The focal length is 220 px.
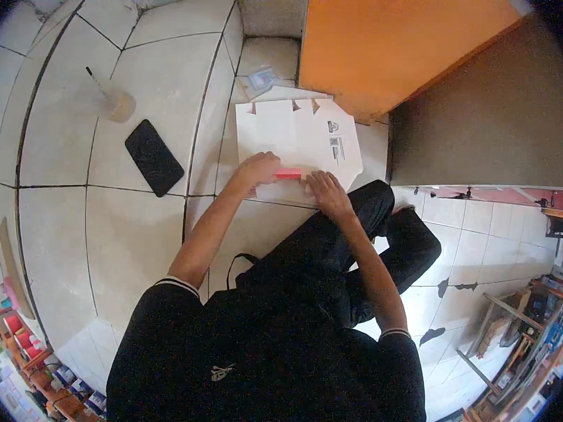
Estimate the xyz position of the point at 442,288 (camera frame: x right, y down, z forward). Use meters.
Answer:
(1.112, 0.523, 1.105)

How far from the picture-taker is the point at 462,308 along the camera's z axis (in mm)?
1163

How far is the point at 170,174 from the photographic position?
38.7cm

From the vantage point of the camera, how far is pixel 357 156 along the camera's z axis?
0.584 meters

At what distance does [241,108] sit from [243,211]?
0.311 m

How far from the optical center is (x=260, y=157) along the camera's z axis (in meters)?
0.470

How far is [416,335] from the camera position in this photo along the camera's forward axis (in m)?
1.158

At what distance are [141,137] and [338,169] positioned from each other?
1.664 feet

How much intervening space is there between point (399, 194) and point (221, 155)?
1044mm

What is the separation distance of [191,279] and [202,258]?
4.1 cm

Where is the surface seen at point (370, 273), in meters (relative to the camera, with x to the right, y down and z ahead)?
(0.191, 0.133, 0.417)

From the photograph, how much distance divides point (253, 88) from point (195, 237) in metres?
0.494

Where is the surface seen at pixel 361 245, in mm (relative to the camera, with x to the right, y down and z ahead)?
(178, 76, 451)

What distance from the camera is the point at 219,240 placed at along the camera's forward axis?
371 millimetres

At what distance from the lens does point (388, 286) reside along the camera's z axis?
38.5 centimetres

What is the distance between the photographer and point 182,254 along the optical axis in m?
0.338

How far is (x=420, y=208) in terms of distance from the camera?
3.574 feet

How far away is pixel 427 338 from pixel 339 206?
59.81 inches
